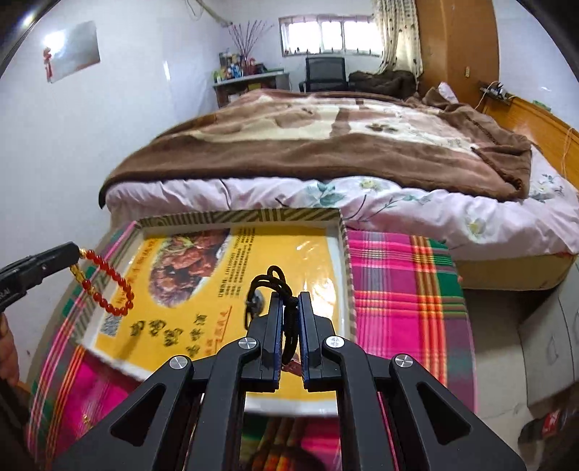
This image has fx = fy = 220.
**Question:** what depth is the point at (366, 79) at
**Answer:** 160.5 centimetres.

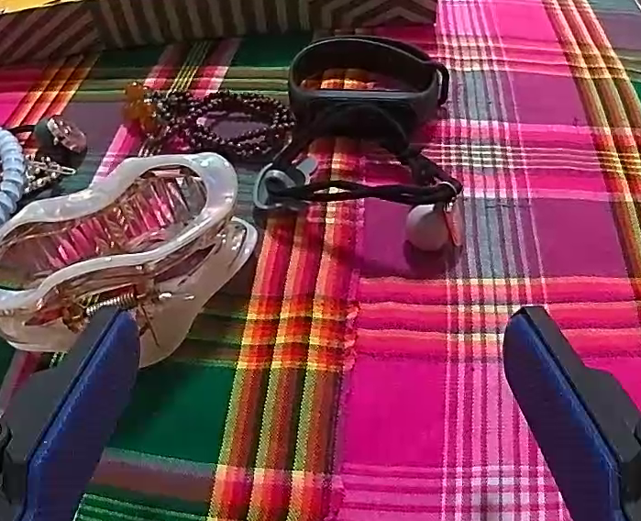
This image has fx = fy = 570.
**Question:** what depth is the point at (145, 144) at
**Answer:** 22.7 centimetres.

